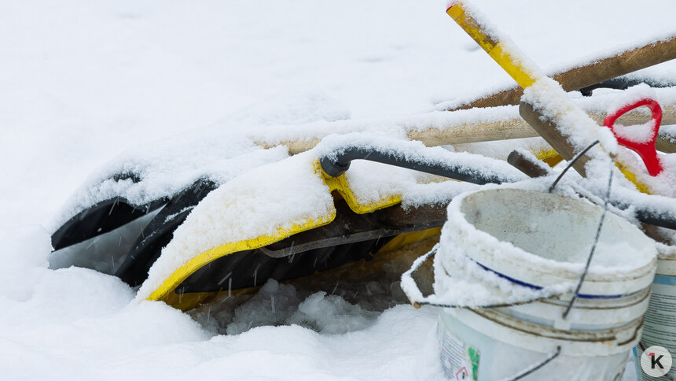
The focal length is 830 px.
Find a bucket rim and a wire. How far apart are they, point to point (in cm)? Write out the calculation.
Bucket rim: pixel (540, 263), depth ≈ 108.5 cm
Wire: pixel (595, 239), depth ≈ 107.3 cm
Difference across the image ≈ 7.5 cm
Depth difference = 108.5 − 107.3 = 1.2 cm
Distance = √(difference across the image² + depth difference²) = √(7.5² + 1.2²) = 7.6 cm
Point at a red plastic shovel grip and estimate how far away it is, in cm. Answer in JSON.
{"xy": [644, 146], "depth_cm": 139.9}
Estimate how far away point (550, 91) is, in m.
1.413
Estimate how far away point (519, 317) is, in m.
1.132
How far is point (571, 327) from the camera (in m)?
1.112
